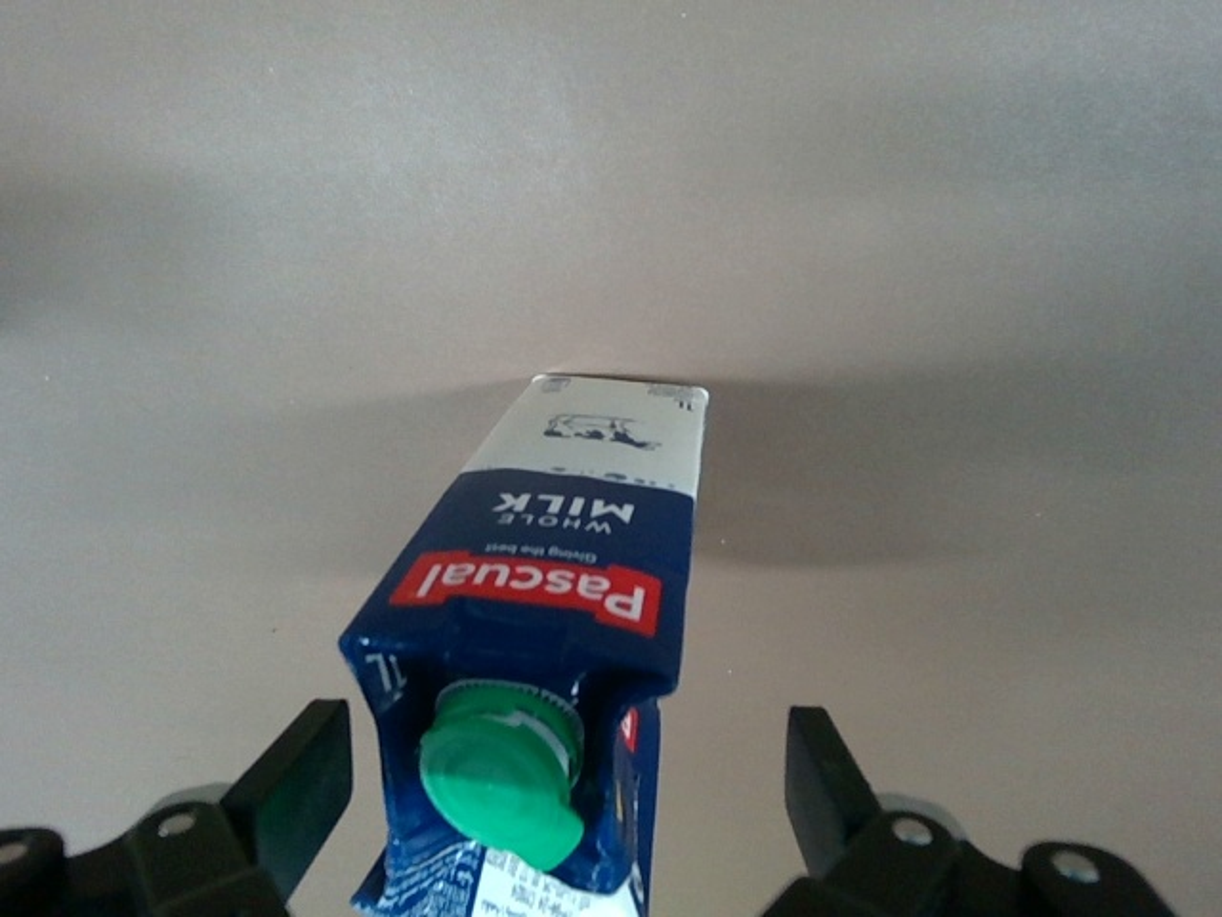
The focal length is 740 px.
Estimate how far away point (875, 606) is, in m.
0.34
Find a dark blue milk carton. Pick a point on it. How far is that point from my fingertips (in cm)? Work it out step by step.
Where the fingertips would meet: pixel (570, 746), depth ≈ 16.4 cm
Dark blue milk carton: pixel (516, 648), depth ≈ 14.1 cm
Ahead = object depth − fingertip depth = 14.1 − 16.4 = -2.3 cm
Right of the fingertips ≈ -0.9 cm
Down from the fingertips ≈ -2.8 cm
Distance = √(ahead² + right² + down²) = √((-2.3)² + (-0.9)² + (-2.8)²) = 3.7 cm
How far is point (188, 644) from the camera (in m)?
0.39
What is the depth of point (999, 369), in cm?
28.9
